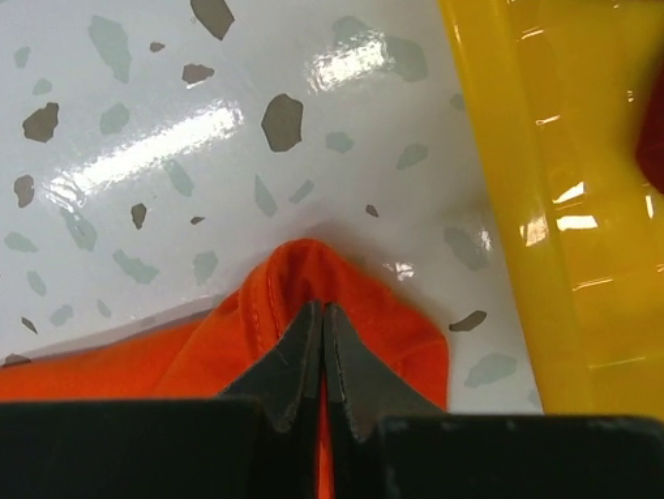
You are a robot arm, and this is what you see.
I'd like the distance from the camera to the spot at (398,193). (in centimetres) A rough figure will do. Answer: Somewhere near 17 centimetres.
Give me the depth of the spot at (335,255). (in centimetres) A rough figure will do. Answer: About 17 centimetres.
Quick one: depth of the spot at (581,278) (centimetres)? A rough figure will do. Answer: Around 17 centimetres.
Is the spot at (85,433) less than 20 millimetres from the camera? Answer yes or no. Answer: no
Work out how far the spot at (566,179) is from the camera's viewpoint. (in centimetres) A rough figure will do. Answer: I'd say 16 centimetres.
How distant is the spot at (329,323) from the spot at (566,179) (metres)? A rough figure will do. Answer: I'd say 0.09 metres.
